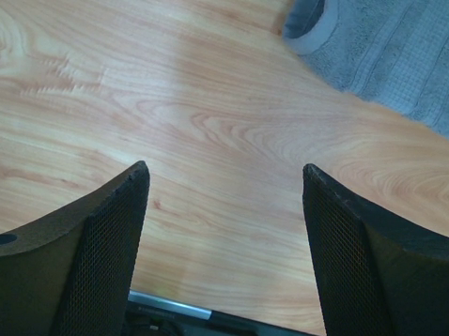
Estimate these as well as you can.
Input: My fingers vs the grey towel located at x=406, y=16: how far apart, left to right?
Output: right 0.131 meters
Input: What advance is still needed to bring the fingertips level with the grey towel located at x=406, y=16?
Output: 0.152 meters
